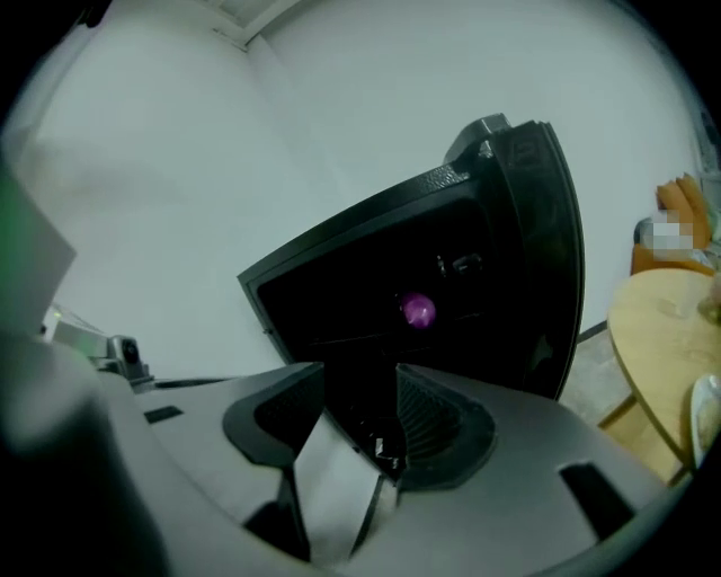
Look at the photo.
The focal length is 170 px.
The point at (284,134) is at a depth of 65.3 cm.
Measured from the camera, the point at (388,209) is 15.3 cm away.
In camera coordinates, the point at (243,234) has a depth of 40.8 cm.
Looking through the camera, the point at (497,172) is about 9.4 cm away.
The distance separating the point at (269,232) and the point at (243,234) is roughly 9.4 cm.
Of the point at (269,232) and the point at (257,290), the one sitting further away is the point at (269,232).
The point at (330,249) lies at roughly 18.5 cm from the camera.
distance from the point at (284,134) to the point at (388,209) is roughly 94.2 cm
